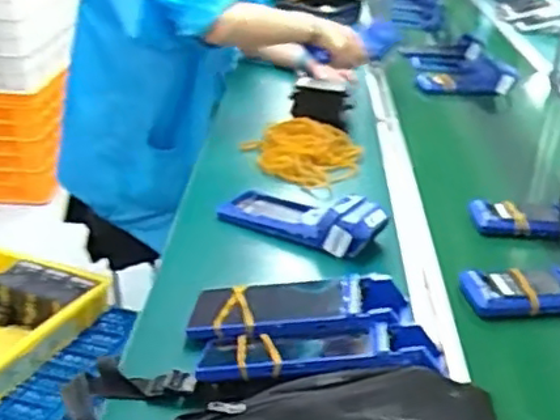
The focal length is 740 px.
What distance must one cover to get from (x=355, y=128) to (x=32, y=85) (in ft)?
4.143

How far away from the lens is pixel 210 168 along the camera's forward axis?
1.133m

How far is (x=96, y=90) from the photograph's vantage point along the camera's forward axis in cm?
139.5

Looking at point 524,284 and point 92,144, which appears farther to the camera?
point 92,144

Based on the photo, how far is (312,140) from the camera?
3.816 feet

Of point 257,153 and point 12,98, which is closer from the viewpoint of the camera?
point 257,153

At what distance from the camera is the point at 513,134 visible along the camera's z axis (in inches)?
66.10

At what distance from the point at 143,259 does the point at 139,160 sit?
214 millimetres

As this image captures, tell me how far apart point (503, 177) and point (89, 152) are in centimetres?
95.8

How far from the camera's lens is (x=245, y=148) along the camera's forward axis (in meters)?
1.177

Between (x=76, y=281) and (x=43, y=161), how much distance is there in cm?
103.3

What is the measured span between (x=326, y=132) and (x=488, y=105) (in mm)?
574

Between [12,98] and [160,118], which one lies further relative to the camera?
[12,98]

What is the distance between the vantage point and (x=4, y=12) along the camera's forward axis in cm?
205.1

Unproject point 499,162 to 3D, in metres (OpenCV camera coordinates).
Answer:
(0.523, -0.113, 1.742)

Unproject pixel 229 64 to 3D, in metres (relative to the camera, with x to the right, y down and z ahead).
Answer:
(-0.098, -0.290, 1.541)

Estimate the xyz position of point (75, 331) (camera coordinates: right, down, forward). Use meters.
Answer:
(-0.339, 0.205, 1.267)

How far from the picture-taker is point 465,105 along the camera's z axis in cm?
163.3

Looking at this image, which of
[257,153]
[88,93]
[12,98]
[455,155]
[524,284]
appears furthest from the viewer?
[12,98]

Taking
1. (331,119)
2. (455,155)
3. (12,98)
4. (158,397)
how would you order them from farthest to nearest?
(12,98), (455,155), (331,119), (158,397)

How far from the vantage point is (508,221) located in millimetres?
993

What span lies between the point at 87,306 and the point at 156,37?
45.7cm

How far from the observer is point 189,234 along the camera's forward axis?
0.962 meters
